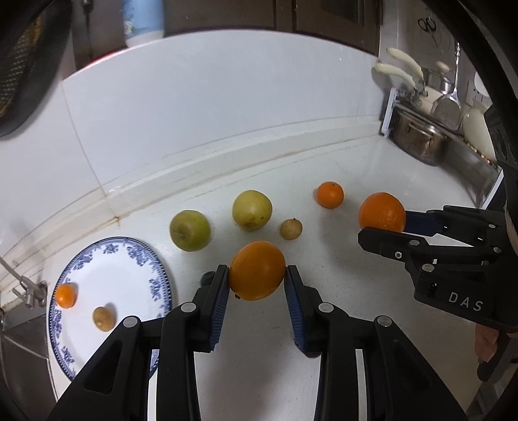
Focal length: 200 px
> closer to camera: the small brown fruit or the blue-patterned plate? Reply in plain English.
Closer: the small brown fruit
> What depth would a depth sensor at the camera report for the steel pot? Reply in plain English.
The steel pot sits about 14 in away.
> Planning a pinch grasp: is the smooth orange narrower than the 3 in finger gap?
Yes.
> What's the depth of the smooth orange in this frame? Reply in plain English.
I'd say 4 in.
